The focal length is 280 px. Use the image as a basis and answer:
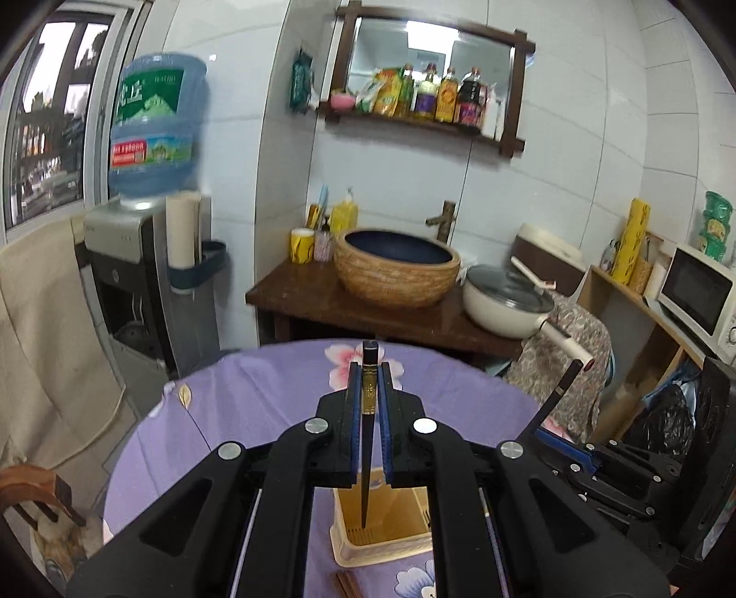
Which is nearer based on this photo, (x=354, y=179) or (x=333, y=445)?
(x=333, y=445)

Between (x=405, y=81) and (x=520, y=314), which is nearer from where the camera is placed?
(x=520, y=314)

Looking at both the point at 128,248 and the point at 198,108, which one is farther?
the point at 198,108

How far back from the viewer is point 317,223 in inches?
40.25

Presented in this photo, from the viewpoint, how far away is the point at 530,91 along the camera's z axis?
0.73 meters

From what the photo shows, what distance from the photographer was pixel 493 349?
2.283ft

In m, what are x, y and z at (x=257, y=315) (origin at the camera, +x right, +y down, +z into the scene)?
(-0.349, 0.056, 0.845)

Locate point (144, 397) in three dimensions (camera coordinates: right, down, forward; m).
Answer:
(-0.790, 0.354, 0.721)

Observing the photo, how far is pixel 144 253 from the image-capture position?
48.6 cm

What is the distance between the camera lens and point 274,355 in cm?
51.0

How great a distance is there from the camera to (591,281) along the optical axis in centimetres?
98.9

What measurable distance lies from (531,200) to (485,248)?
280 millimetres

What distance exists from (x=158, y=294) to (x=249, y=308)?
312mm

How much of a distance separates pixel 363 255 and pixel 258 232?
1.037ft

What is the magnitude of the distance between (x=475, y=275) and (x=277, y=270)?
61.8cm

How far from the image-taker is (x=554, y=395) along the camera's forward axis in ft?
0.46

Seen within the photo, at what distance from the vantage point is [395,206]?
1.03 metres
